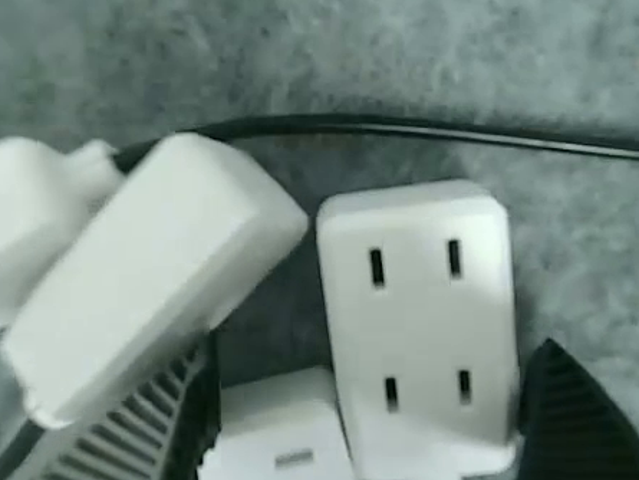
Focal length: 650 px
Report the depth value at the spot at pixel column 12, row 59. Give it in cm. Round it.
approximately 12 cm
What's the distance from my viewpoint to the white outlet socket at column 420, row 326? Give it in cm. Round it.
approximately 11 cm
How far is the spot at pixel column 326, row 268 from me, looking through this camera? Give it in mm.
approximately 106 mm
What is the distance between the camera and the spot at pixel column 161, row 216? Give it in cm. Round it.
approximately 10 cm
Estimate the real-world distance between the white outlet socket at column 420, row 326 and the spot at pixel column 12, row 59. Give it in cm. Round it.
approximately 9 cm
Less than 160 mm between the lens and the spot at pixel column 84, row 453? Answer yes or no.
yes
